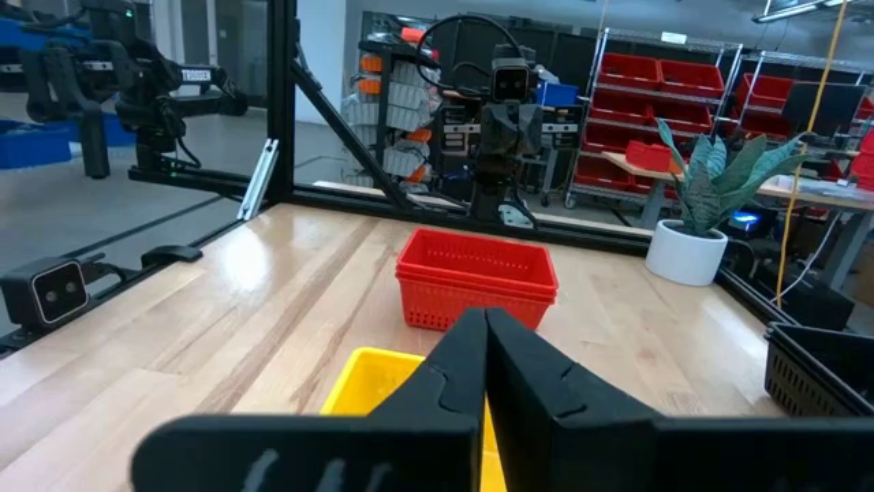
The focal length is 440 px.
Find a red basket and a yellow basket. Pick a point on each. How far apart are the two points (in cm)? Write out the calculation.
Red basket: at (693, 79), depth ~ 379.6 cm
Yellow basket: at (377, 369), depth ~ 26.6 cm
Offset in the image plane ~ 271.7 cm
Depth offset = 379.6 - 26.6 = 353.0 cm
Straight-line distance = sqrt(offset in the image plane**2 + depth offset**2) = sqrt(271.7**2 + 353.0**2) = 445.5 cm
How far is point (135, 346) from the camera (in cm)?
35.8
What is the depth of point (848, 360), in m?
0.393
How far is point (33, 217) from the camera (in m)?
2.144
